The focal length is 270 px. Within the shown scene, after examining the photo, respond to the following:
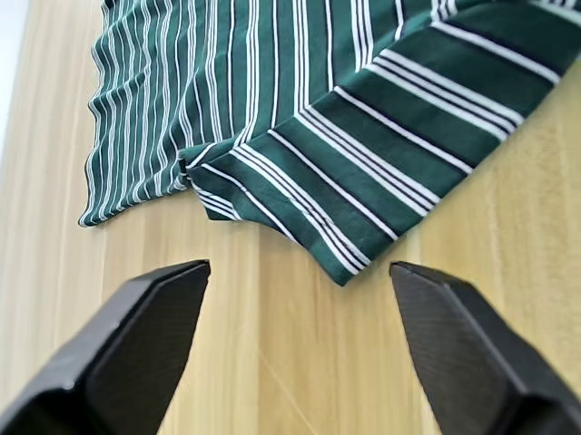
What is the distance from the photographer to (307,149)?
16.0cm

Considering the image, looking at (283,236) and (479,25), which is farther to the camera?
(283,236)

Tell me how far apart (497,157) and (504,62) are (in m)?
0.040

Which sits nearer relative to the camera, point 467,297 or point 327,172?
point 467,297

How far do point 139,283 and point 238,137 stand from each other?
0.151 meters

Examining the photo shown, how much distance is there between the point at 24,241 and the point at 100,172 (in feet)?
0.948

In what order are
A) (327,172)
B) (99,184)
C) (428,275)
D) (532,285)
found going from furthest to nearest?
(99,184) → (327,172) → (532,285) → (428,275)

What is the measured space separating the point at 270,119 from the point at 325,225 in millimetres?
85

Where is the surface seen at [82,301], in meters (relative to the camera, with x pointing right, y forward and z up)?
(-0.246, 0.317, -0.076)

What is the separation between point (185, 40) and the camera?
25.0 centimetres

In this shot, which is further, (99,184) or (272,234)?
(99,184)

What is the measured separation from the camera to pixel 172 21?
0.891 feet

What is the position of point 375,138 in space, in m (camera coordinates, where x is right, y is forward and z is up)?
(0.041, 0.141, 0.050)

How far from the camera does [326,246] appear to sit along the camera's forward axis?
15.2 centimetres

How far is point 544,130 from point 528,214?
0.113 ft

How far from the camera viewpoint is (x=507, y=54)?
0.114 m

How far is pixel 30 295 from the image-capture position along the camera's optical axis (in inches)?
16.79

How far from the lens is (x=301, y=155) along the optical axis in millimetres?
162

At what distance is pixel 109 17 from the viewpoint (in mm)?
363

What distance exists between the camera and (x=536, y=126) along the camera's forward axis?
110 mm

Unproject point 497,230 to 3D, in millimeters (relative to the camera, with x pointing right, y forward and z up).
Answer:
(83, 113, 2)

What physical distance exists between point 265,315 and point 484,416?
13.3 cm

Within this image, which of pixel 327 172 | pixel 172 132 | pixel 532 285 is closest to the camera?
pixel 532 285
